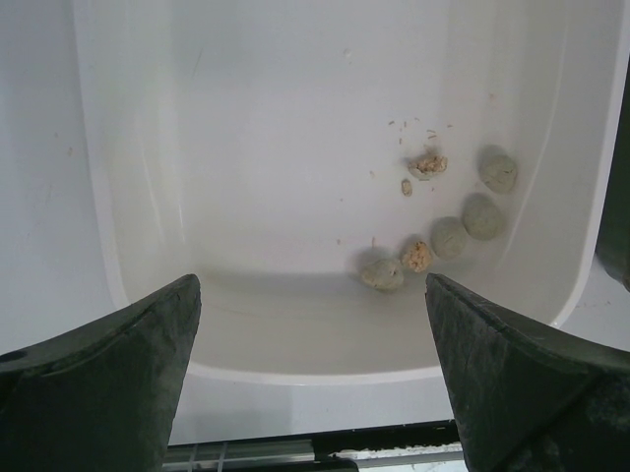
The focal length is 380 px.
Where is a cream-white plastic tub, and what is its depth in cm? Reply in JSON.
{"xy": [254, 128], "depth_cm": 30.6}
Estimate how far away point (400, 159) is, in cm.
32.6
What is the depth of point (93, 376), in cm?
7.9
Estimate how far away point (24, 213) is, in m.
0.295
